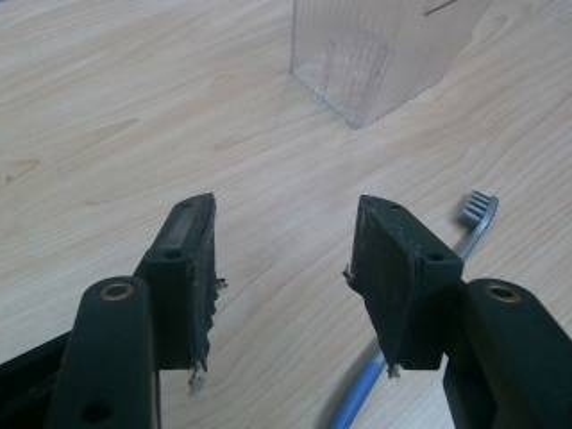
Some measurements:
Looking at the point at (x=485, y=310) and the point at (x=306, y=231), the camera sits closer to the point at (x=485, y=310).
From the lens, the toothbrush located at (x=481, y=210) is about 250 mm away.
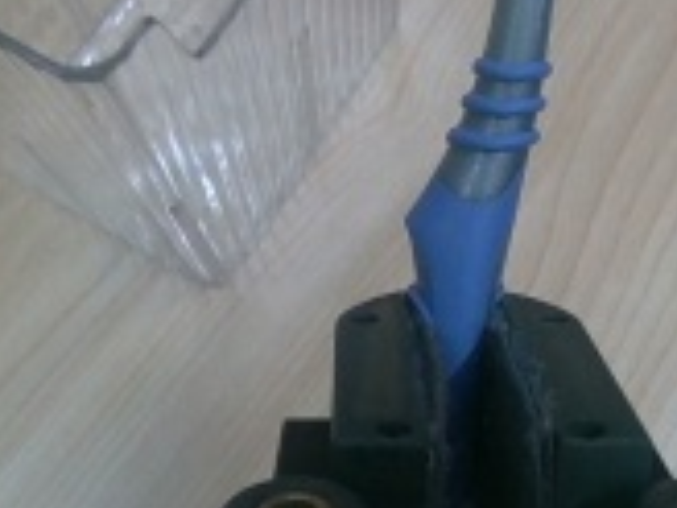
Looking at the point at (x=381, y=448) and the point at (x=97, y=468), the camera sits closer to the point at (x=381, y=448).
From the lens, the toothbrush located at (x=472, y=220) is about 95 mm away.
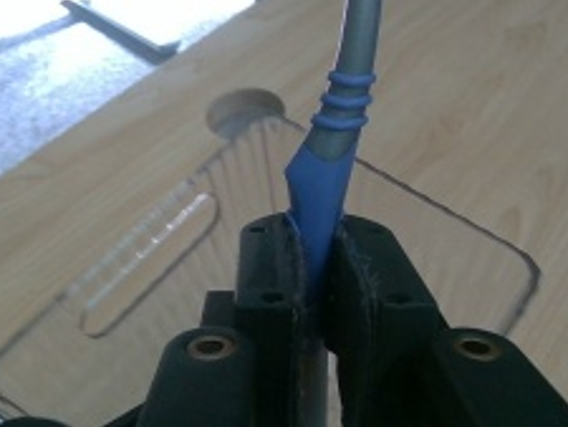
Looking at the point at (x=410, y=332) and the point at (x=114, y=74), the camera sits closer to the point at (x=410, y=332).
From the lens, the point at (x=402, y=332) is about 77 mm away.
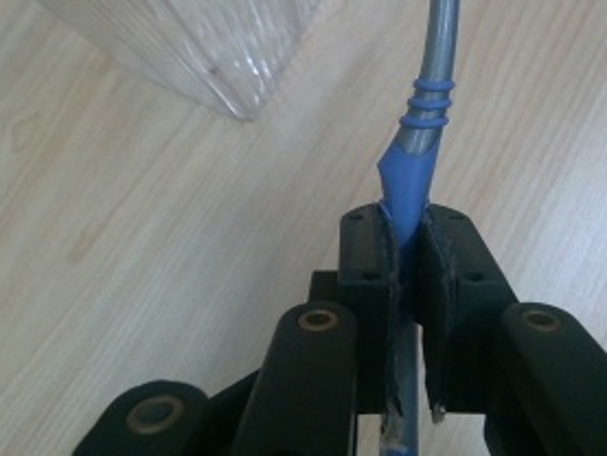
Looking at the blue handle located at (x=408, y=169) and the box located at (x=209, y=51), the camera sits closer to the blue handle.
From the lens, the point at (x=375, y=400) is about 80 mm away.
